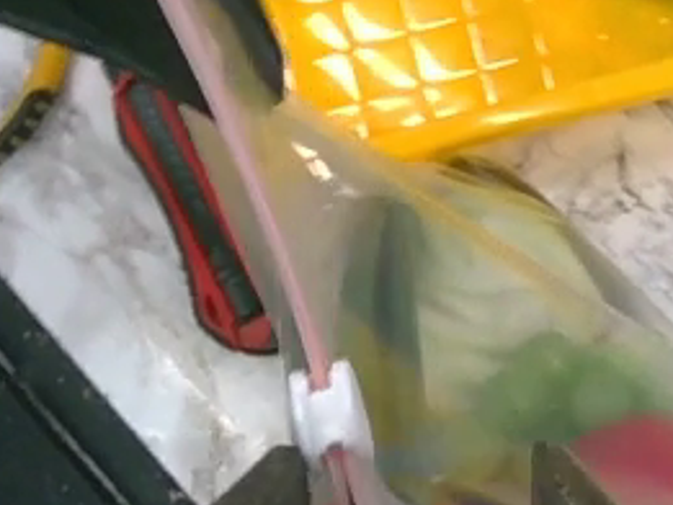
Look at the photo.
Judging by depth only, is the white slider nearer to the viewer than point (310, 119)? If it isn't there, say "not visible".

Yes

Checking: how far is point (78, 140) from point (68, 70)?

3 cm

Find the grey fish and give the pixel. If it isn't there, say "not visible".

not visible

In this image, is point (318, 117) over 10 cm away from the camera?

Yes

